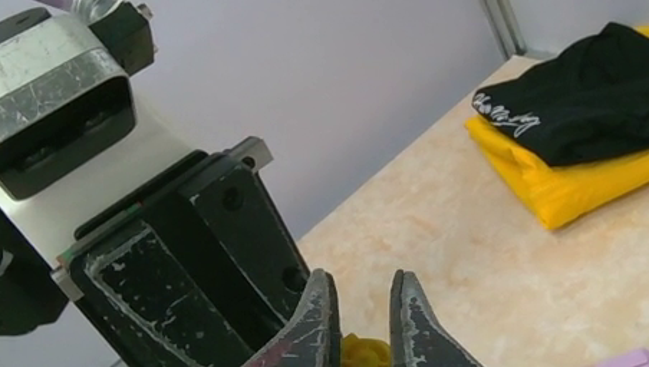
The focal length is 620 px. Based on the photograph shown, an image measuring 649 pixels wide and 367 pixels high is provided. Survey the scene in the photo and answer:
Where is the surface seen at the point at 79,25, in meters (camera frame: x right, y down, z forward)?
(-0.064, -0.042, 0.171)

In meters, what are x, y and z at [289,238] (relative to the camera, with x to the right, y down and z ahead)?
(-0.011, 0.018, 0.209)

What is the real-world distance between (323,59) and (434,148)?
0.197m

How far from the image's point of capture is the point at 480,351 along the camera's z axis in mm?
574

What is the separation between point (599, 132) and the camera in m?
0.589

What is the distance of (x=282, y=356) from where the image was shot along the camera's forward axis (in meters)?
0.093

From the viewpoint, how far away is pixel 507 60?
3.278 feet

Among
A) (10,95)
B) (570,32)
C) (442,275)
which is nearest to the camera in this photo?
(10,95)

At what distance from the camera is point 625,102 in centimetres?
61.8

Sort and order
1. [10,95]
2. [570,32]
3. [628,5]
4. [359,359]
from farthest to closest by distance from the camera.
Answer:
[570,32], [628,5], [10,95], [359,359]

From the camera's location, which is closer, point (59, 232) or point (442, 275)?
point (59, 232)

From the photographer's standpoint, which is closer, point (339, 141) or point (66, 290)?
point (66, 290)

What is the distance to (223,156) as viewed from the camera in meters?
0.209

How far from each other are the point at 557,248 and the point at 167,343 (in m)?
0.517

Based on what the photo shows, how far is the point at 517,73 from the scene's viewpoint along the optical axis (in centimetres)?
92.7

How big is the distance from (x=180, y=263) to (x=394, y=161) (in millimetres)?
715

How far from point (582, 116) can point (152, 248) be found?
20.41 inches

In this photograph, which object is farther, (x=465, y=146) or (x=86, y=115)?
(x=465, y=146)

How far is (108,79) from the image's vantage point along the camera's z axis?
0.546ft

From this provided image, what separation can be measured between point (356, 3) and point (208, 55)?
218mm

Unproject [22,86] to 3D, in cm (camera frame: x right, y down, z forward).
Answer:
(-7.4, -2.4, 16.3)

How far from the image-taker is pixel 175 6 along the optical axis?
0.763 metres
